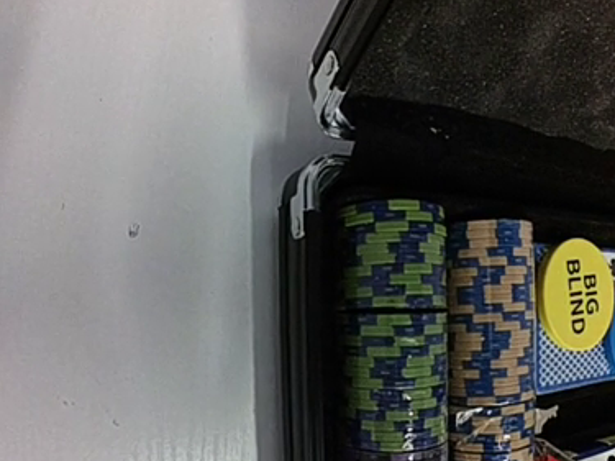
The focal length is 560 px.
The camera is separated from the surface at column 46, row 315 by 170 millimetres.
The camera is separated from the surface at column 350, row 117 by 174 millimetres.
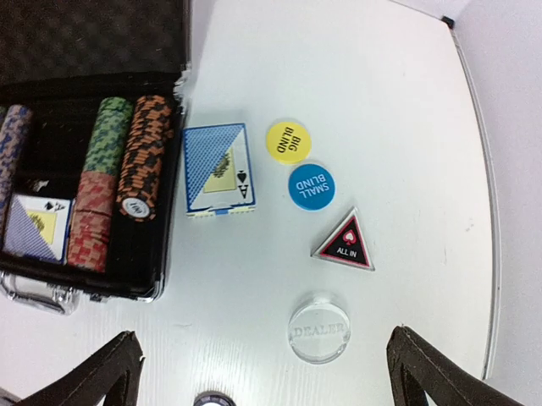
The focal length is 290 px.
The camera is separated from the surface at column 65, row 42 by 237 millimetres.
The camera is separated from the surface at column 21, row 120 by 249 millimetres.
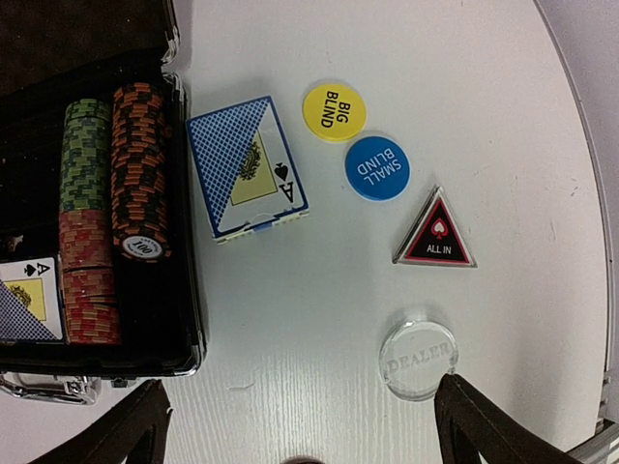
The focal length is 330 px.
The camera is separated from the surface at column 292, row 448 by 216 millimetres.
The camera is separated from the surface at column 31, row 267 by 190 millimetres.
